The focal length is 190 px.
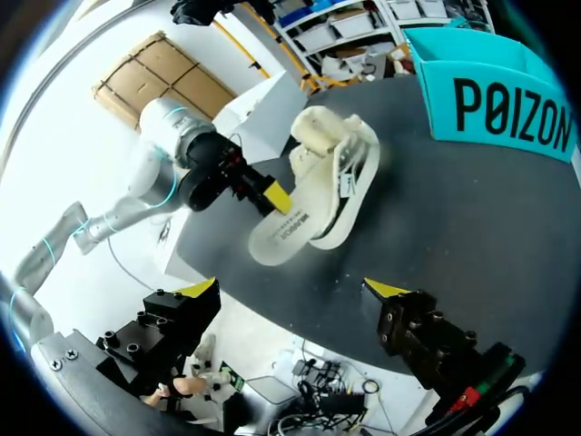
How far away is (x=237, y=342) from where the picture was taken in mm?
1148

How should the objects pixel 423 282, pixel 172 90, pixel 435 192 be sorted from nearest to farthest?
pixel 423 282 → pixel 435 192 → pixel 172 90

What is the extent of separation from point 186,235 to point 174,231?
631mm

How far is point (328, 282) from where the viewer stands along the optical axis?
269mm

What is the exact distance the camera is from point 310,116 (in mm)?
272

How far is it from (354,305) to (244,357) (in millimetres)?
1273

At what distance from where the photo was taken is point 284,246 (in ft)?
0.82

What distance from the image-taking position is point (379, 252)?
0.24 metres

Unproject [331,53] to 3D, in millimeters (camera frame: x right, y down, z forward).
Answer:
(540, -2088, 1777)

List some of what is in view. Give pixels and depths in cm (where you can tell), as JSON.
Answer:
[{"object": "teal shoebox", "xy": [508, 104]}, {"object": "shoe", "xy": [331, 182], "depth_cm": 26.1}]

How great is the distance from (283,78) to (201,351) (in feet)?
6.19

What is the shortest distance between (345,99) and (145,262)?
65.39 inches

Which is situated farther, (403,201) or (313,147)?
(313,147)

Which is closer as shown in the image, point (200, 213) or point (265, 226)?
point (265, 226)

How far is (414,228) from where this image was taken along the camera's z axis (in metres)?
0.23

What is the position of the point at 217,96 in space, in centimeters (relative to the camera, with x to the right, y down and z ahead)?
(-63.6, -103.6, 136.4)

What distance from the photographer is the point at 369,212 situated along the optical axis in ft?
0.93

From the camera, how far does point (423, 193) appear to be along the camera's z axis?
0.24 metres
